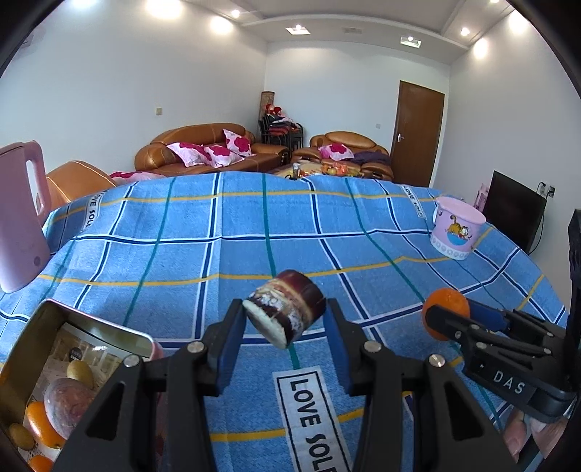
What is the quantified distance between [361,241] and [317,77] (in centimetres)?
434.9

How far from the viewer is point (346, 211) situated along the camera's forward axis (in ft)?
1.17

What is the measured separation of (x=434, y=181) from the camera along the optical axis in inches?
133.45

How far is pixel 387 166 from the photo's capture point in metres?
3.03

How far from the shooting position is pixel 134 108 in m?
1.62

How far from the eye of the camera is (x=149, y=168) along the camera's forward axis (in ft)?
6.04

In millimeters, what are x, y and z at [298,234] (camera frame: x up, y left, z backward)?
(21, -21, -316)

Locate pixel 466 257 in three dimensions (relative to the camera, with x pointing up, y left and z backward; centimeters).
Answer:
(-1.5, -32.8, -30.0)

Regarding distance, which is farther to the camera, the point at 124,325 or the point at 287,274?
the point at 124,325

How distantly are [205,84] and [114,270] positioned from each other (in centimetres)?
329.0

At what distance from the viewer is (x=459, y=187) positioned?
8.439ft

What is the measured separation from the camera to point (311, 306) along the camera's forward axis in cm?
10.4

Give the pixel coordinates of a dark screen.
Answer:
[516, 211]

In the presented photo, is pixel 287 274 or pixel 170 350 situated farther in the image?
pixel 170 350

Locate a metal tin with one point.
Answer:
(84, 349)

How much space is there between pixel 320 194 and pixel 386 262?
15.4 cm

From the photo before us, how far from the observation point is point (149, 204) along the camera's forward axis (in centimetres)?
30.1

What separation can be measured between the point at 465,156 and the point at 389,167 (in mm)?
1355

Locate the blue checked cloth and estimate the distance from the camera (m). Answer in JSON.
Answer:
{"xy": [254, 225], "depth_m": 0.311}

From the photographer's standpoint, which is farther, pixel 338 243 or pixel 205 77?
pixel 205 77
